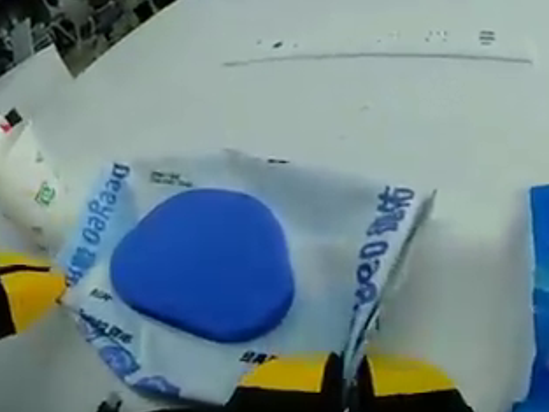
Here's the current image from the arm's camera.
Find the distance between the spot at pixel (x=190, y=277) and the camera. -> 6.6 in.
Find the distance between the spot at pixel (x=479, y=407) and the camera. -> 4.0 in.
Find the distance between the spot at pixel (x=318, y=400) and the camera. -> 3.2 in.
Find the distance between the spot at pixel (x=421, y=397) and the camera. -> 3.1 in.
Find the distance between the spot at pixel (x=64, y=118) and the camera. -> 19.4 in.
Find the distance between the spot at pixel (x=439, y=130) and the camera. -> 7.8 in.
